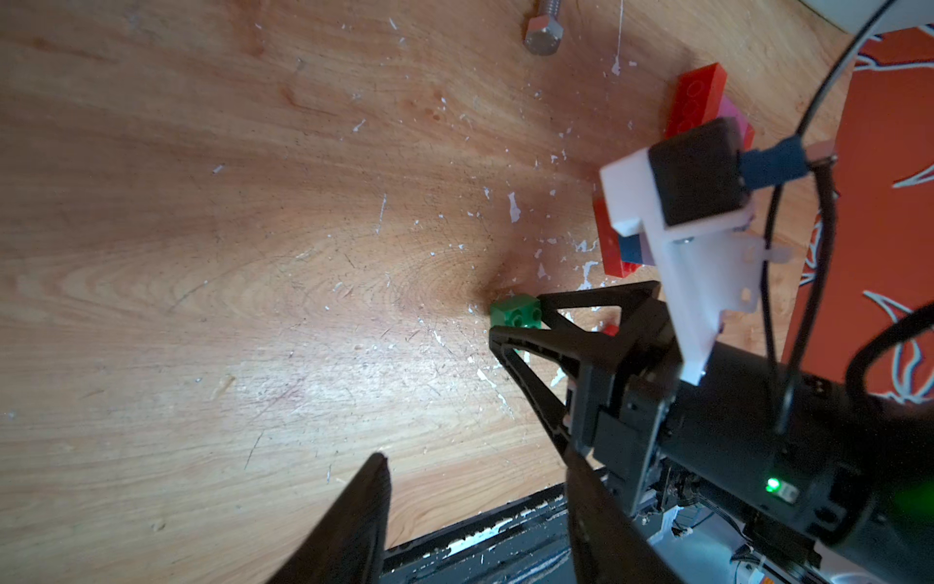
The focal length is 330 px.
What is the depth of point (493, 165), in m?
0.215
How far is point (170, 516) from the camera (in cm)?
15.9
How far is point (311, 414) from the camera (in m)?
0.184
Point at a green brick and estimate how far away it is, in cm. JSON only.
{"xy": [517, 311], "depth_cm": 22.4}
